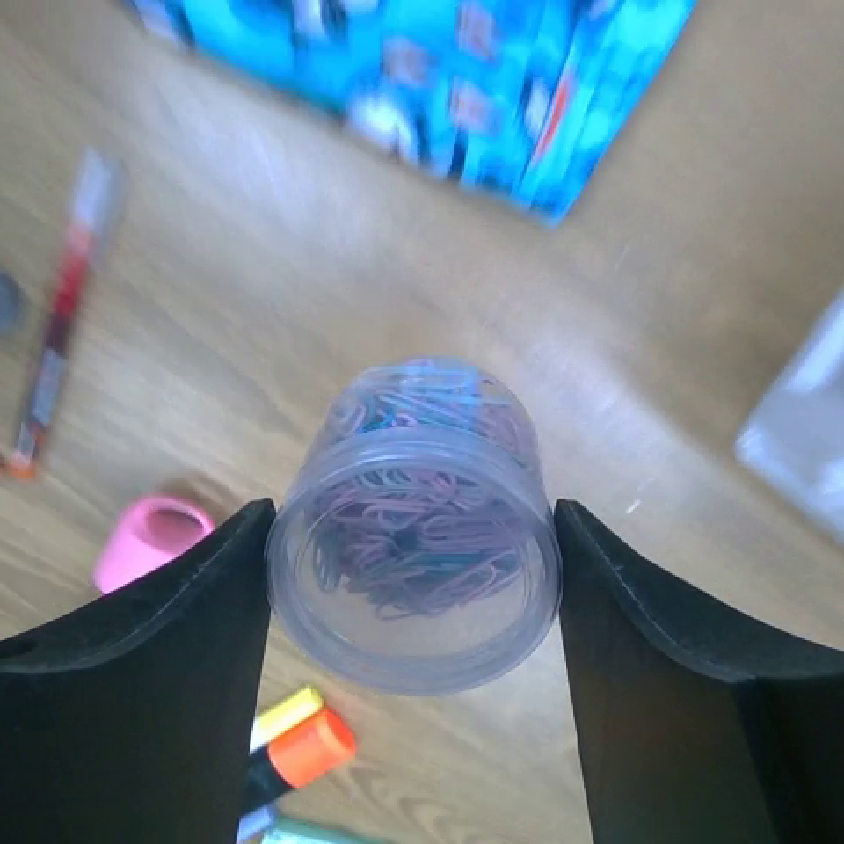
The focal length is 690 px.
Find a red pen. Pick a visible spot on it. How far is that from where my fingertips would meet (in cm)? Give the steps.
Where the fingertips would meet: at (416, 517), depth ≈ 14.9 cm
Red pen: at (101, 176), depth ≈ 28.3 cm
Ahead = object depth − fingertip depth = 28.3 − 14.9 = 13.4 cm
Right of the fingertips ≈ -13.6 cm
Down from the fingertips ≈ -12.3 cm
Straight-line distance = √(ahead² + right² + down²) = √(13.4² + (-13.6)² + (-12.3)²) = 22.7 cm
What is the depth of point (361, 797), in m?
0.348
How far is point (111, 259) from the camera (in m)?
0.292
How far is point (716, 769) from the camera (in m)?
0.061
